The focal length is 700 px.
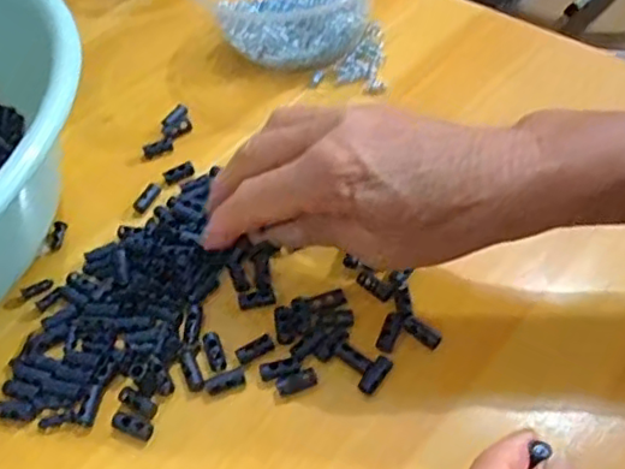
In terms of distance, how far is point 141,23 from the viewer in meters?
0.516

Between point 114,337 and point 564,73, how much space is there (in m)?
0.311

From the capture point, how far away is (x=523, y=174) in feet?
0.879

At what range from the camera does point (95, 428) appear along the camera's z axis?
12.43 inches

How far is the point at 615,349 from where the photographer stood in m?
0.319

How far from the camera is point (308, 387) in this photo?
12.50 inches

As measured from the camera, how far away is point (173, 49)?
0.492 meters

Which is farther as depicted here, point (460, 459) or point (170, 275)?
point (170, 275)

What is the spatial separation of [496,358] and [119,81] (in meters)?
0.310

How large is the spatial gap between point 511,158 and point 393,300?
9.7 cm

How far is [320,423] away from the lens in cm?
30.6

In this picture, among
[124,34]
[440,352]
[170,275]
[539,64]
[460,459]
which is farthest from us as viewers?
[124,34]

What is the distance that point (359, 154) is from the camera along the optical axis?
277 millimetres

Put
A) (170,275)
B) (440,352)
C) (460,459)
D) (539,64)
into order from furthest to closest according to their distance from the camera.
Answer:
1. (539,64)
2. (170,275)
3. (440,352)
4. (460,459)

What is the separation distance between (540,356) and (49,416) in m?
0.225

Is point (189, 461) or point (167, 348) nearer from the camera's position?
point (189, 461)

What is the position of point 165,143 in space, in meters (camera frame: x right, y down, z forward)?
(-0.090, -0.056, 0.429)

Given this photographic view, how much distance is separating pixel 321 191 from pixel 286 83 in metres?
0.188

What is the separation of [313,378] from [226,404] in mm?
41

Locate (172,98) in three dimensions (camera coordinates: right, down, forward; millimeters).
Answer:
(-92, -90, 460)

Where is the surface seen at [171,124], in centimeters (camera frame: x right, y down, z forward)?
(-8.8, -6.9, 43.7)

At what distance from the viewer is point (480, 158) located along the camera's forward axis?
274 mm

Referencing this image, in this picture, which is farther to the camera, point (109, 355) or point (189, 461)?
point (109, 355)
